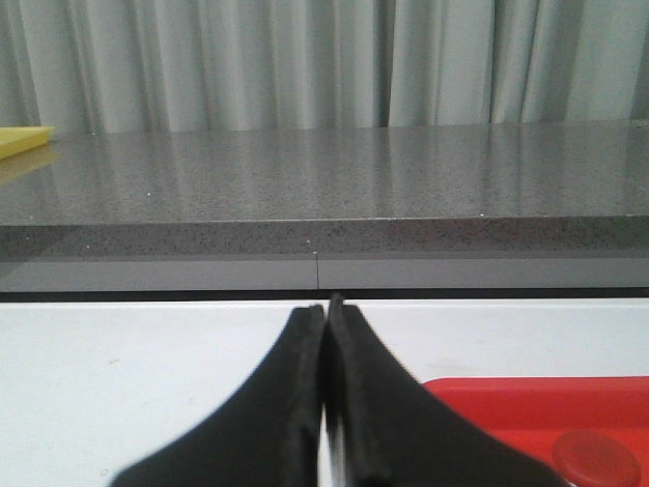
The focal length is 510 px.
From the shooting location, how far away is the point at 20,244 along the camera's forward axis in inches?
22.63

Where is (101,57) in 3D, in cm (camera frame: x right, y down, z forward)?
(-47.2, -39.4, 106.7)

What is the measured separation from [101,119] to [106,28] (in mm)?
199

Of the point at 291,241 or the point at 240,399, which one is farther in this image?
the point at 291,241

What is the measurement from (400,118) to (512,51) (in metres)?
0.257

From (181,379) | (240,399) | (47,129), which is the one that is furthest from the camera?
(47,129)

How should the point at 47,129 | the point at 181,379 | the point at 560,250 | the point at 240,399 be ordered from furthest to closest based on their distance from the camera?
the point at 47,129 > the point at 560,250 > the point at 181,379 > the point at 240,399

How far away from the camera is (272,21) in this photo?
1.059 m

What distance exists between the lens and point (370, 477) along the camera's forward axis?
0.062 metres

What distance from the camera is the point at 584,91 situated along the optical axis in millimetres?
1093

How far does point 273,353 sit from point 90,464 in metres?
0.341

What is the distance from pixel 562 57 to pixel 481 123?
214mm

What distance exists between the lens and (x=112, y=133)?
3.716ft

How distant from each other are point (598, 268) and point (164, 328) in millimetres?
465

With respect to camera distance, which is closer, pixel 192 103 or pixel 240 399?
pixel 240 399

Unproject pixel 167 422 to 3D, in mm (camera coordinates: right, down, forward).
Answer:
(-123, 139, 406)

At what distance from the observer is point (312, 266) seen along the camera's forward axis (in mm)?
573

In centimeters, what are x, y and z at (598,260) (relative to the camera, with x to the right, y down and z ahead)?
(29.2, 1.8, 54.8)

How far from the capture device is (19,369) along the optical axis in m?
0.480

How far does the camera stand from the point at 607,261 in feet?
1.795

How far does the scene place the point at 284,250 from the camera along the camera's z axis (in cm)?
56.0

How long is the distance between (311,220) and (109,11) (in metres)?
0.803

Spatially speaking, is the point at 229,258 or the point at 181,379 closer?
the point at 181,379
